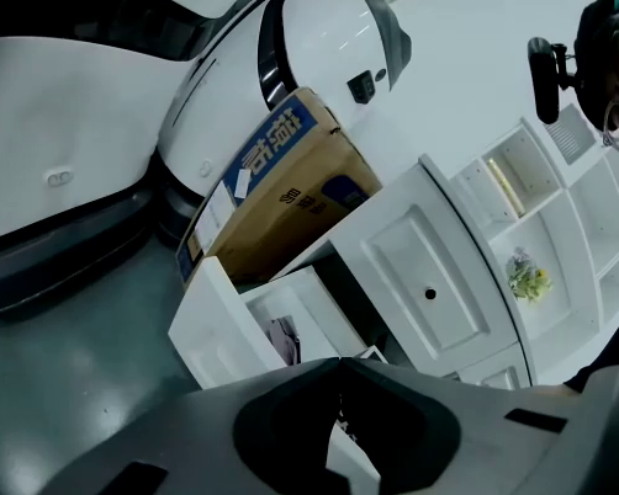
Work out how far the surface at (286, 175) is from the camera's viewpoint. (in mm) about 349 mm
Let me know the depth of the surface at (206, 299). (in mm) about 167 mm
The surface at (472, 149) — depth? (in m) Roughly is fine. about 0.65 m
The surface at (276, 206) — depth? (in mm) about 420 mm
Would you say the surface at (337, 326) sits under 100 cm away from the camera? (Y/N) Y
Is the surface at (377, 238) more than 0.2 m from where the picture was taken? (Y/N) Y
